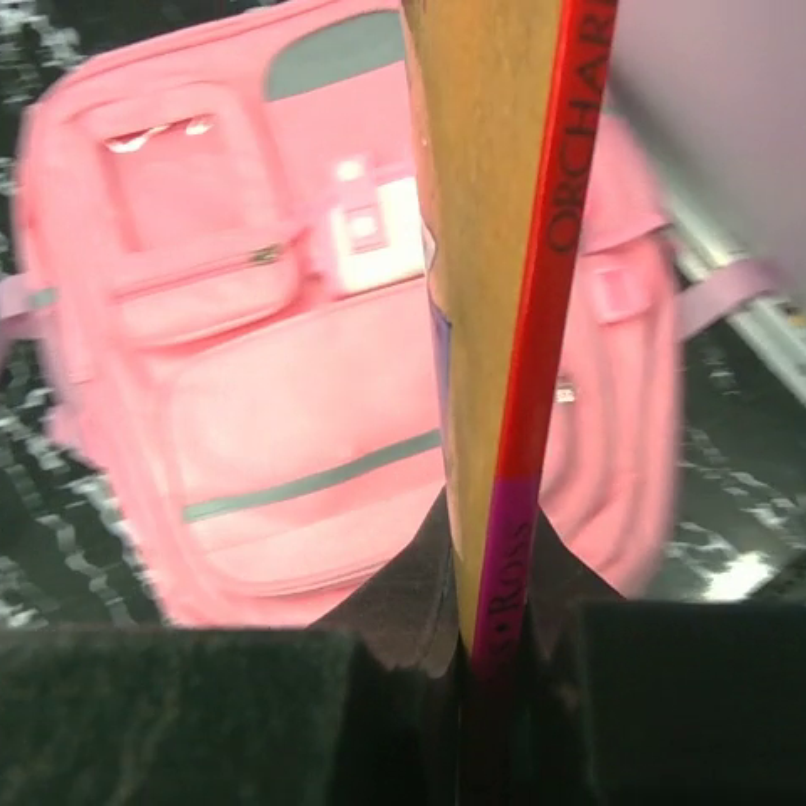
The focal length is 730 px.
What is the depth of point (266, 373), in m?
0.411
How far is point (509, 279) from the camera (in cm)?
6.5
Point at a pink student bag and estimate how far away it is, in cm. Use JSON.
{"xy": [214, 293], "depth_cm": 41.7}
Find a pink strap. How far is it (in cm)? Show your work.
Position in the image: (737, 281)
Edges: (681, 316), (766, 268)
Apparent size = √((766 − 681)² + (316 − 268)²) = 98 px
Real size ≈ 6.6 cm
Depth = focal length × real size ÷ apparent size = 730 × 6.6 ÷ 98 = 49.2 cm
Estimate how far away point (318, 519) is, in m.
0.393
